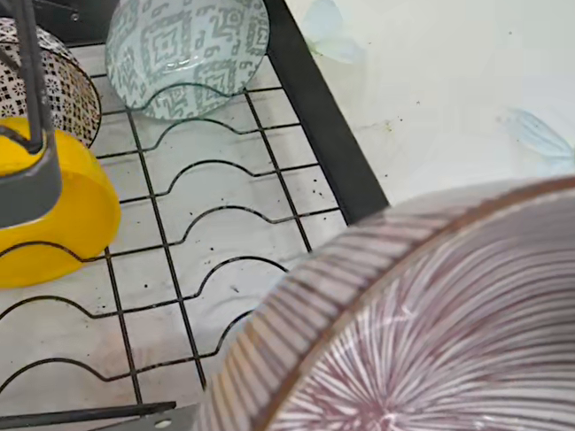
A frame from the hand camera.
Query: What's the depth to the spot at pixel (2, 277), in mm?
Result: 346 mm
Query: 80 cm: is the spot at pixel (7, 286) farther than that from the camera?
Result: no
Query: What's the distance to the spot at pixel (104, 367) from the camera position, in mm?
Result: 348 mm
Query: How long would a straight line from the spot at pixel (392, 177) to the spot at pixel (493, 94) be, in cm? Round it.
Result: 14 cm
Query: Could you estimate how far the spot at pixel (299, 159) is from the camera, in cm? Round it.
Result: 46 cm
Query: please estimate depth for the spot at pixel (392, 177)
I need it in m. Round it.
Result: 0.48 m
